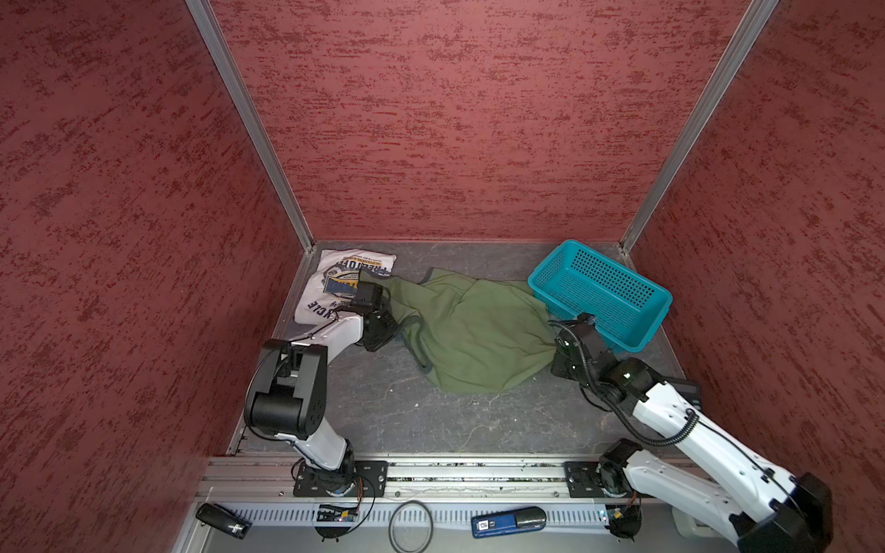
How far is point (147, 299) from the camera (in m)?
0.61
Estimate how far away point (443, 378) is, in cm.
90.5
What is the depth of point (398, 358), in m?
0.94
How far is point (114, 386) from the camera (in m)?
0.55
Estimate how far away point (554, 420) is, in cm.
84.4
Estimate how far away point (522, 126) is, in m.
0.93
